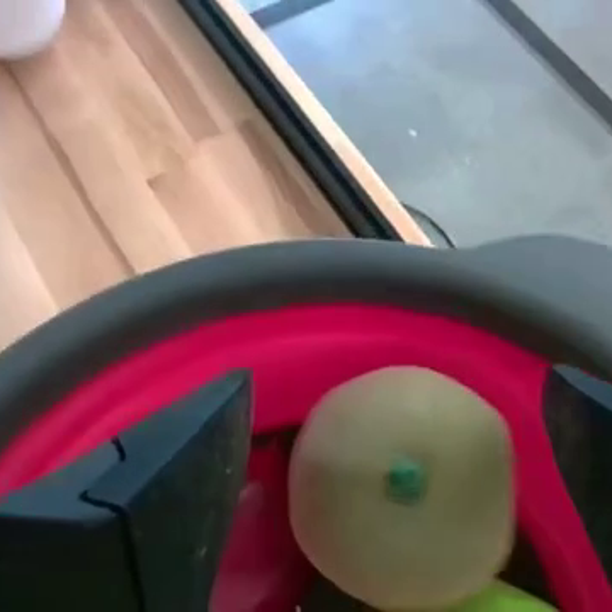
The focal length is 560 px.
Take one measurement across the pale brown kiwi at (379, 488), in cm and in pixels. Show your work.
Actual size ≈ 4.4 cm
Edges: (289, 488), (512, 488)
Size in the image = 512 − 289 = 223 px
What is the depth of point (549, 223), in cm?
138.3
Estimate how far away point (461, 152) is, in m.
1.444
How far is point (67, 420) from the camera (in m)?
0.124
